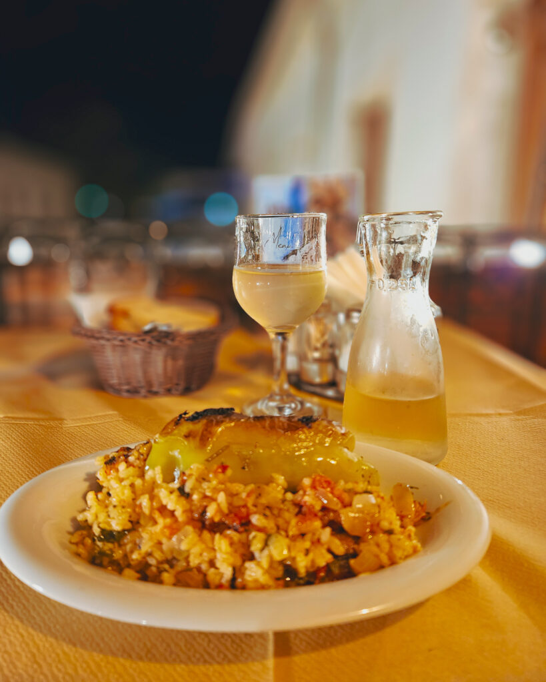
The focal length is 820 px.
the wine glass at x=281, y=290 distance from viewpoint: 59.4 centimetres
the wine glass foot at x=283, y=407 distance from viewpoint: 62.8 centimetres
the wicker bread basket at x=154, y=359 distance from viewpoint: 66.6 centimetres
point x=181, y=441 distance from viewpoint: 45.3 centimetres
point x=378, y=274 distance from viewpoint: 52.7 centimetres
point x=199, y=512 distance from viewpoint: 43.1 centimetres
